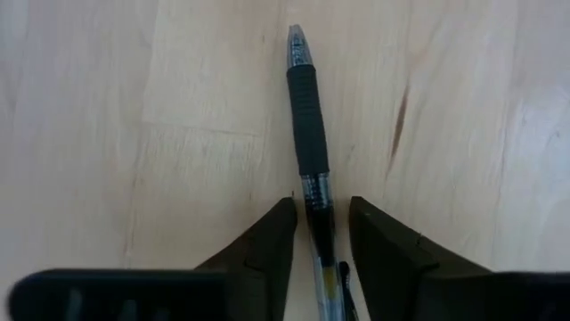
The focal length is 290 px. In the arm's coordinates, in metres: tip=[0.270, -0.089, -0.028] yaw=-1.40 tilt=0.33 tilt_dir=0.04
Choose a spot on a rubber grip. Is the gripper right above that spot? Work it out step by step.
Rubber grip: at (309, 137)
Spot straight below the gripper: (314, 214)
Error right in the picture ≈ -0.004 m
Error up in the picture ≈ 0.027 m
Picture right, in the arm's axes = (cos(yaw), sin(yaw)) = (cos(-1.40), sin(-1.40)) = (0.170, -0.985)
Picture up, in the arm's axes = (-sin(yaw), cos(yaw)) = (0.985, 0.170)
Move = error right × picture right + error up × picture up = -0.004 × (0.170, -0.985) + 0.027 × (0.985, 0.170) = (0.026, 0.009) m
New position = tip + move = (0.270, -0.089) + (0.026, 0.009) = (0.296, -0.080) m
Length of the move = √(0.026² + 0.009²) = 0.028 m
Lined up (within 0.02 m)? 0.028 ≥ 0.02, so no
